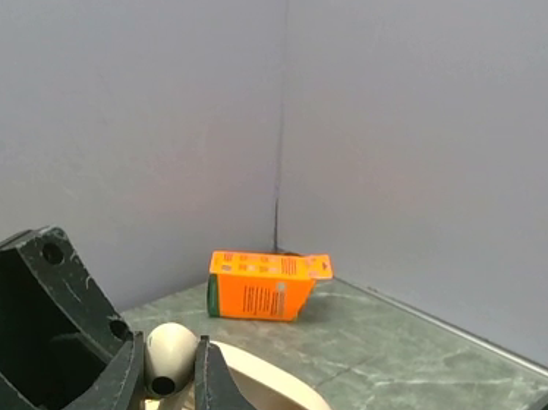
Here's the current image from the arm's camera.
The lateral offset of the charging case @ [287, 401] from the gripper fingertips is 3.0 cm to the right.
The picture puts the earbud @ [170, 343] at a depth of 13.7 cm.
